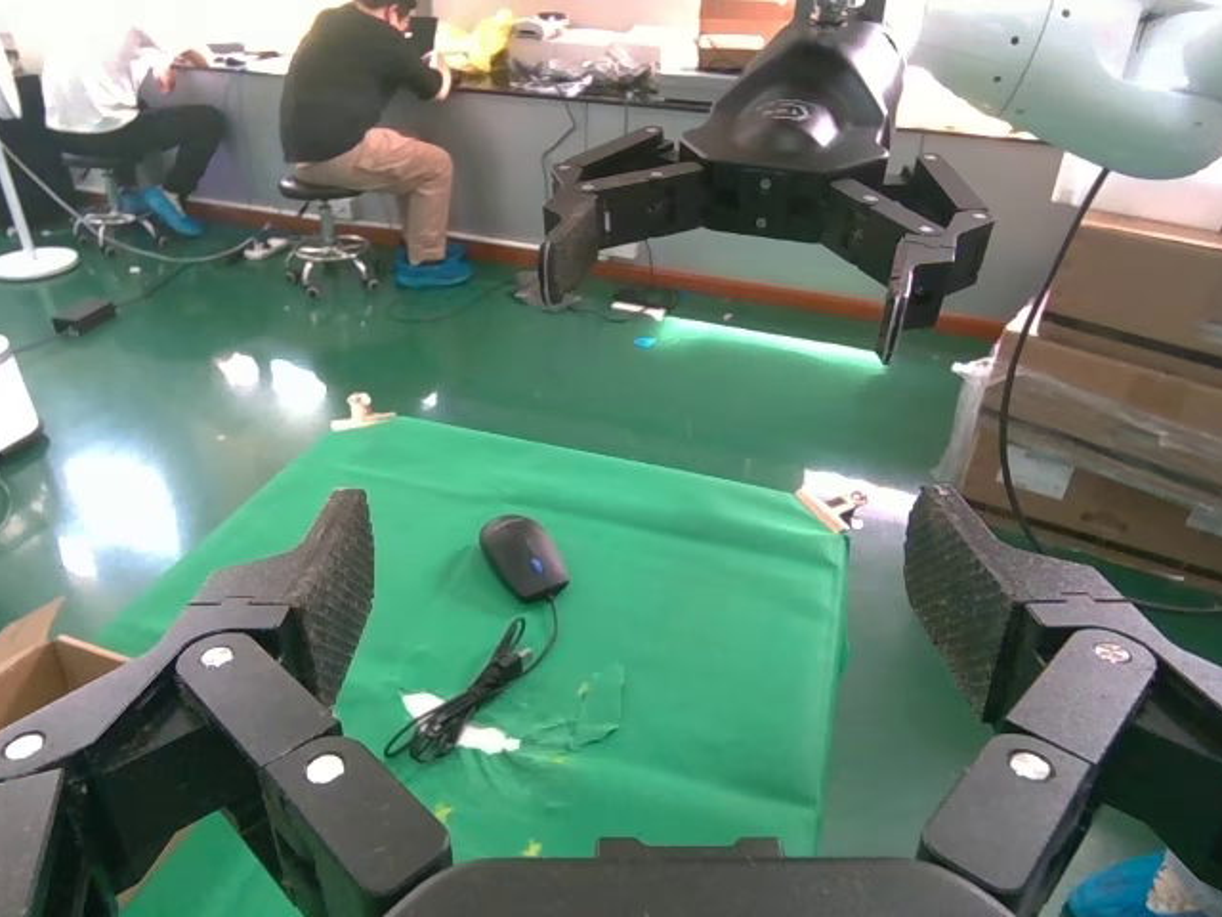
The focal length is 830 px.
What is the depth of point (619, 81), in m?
3.407
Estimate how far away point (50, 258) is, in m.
3.558
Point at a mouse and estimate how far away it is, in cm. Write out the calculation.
Pixel: (524, 554)
Edges: (499, 575), (551, 536)
Size in the image = √((551 - 499)² + (575 - 536)²) = 65 px
Physical size ≈ 6.0 cm
Depth = focal length · physical size / size in the image = 830 · 6.0 / 65 = 76.6 cm
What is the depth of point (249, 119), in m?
3.736
